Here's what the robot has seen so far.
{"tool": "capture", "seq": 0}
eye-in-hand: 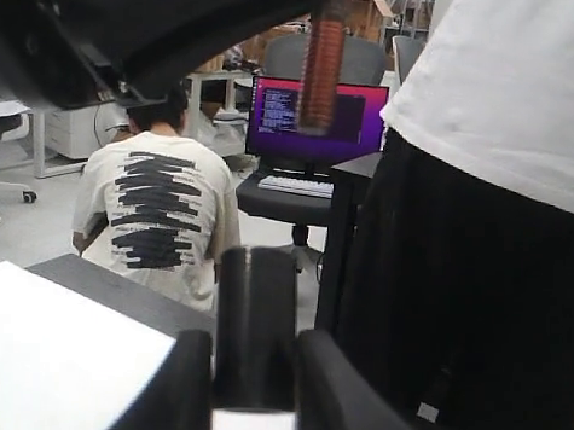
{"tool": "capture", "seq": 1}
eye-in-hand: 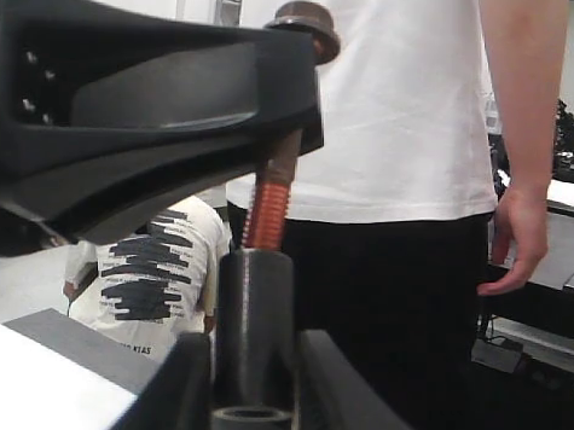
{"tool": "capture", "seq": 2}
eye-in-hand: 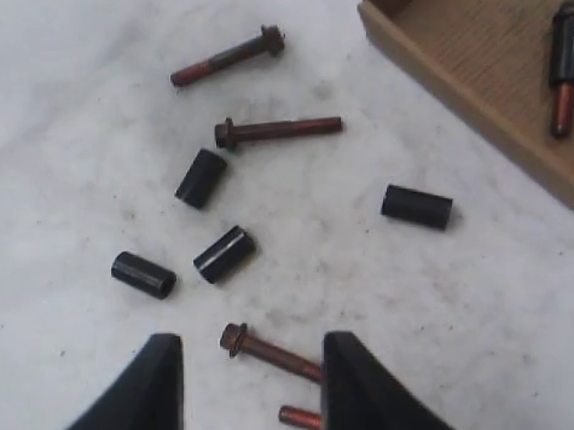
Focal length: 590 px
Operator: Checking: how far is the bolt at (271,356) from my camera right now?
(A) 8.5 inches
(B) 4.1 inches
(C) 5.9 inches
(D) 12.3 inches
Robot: D
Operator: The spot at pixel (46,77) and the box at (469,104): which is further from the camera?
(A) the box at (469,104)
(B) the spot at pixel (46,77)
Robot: B
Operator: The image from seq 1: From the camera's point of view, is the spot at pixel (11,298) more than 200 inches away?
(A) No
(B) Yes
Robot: A
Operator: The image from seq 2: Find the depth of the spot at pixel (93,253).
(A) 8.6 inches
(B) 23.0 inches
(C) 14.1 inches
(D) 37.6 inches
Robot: C
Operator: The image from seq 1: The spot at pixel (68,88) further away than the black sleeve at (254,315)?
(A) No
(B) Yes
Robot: B
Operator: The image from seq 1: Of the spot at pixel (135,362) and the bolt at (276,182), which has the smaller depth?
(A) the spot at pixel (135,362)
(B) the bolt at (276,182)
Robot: B
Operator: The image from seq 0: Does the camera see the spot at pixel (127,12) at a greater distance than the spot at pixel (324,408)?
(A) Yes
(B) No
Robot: A
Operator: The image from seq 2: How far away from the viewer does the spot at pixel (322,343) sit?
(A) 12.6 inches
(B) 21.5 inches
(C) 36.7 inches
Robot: A
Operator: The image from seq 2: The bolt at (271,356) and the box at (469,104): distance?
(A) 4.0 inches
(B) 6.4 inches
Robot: B
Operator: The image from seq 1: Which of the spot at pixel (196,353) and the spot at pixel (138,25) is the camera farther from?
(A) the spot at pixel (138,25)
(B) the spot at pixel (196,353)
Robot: A
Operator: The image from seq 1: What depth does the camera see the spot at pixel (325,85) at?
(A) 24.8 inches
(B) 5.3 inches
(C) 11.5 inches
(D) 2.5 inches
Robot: A
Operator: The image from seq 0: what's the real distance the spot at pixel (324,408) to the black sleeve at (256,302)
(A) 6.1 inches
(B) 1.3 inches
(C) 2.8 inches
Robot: B
